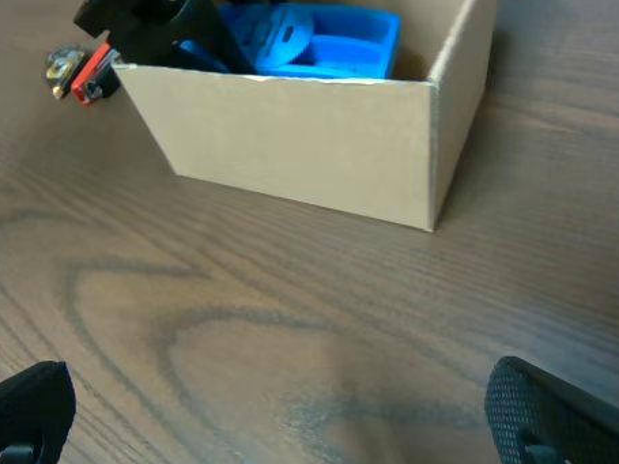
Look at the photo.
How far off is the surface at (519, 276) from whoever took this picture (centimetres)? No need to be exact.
23 centimeters

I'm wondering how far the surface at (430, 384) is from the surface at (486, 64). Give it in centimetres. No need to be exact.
21 centimeters

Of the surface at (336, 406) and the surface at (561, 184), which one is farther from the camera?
the surface at (561, 184)

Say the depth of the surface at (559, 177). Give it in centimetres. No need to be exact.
27 centimeters

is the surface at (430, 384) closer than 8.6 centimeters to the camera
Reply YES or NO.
NO

